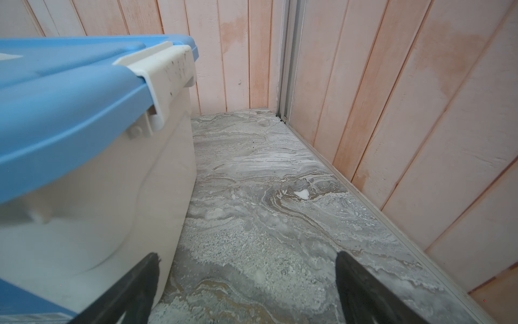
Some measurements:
**What left-right shift would put the TCP in line with the blue lid at [72, 99], in meters?**
Left 0.057 meters

**Relative to the gripper's current aim, how far over and up or down is the white latch, in meters?**
Left 0.049 meters, then up 0.086 meters

**In gripper-forward terms, how far away is the white latch from the tips, in meters?**
0.062 meters

**To get the blue lid at [72, 99] straight ahead of the gripper, up or down in its camera view?**
Up

